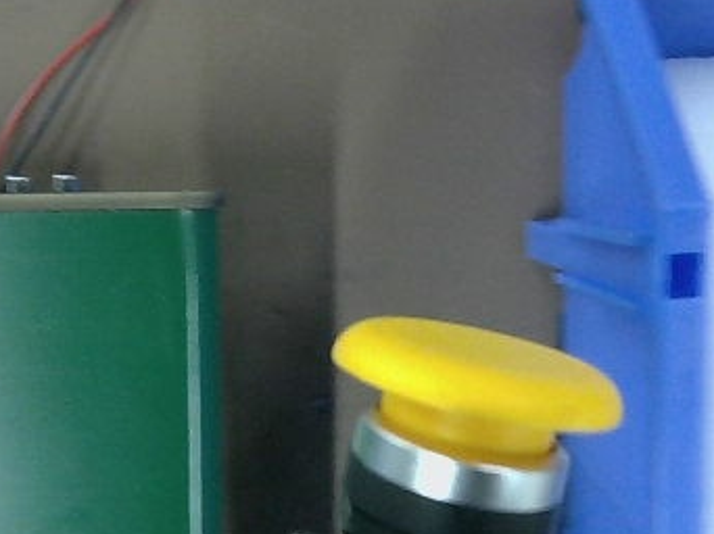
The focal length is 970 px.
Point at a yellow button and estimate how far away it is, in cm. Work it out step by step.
Pixel: (474, 395)
Opposite edges: (337, 363), (613, 427)
Size in pixels = √((613 − 337)² + (427 − 363)²) = 283 px
True size ≈ 4.0 cm
Depth = focal length × true size / size in pixels = 970 × 4.0 / 283 = 13.7 cm
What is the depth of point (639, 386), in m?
0.26
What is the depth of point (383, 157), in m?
0.35
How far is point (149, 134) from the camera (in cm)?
34.8
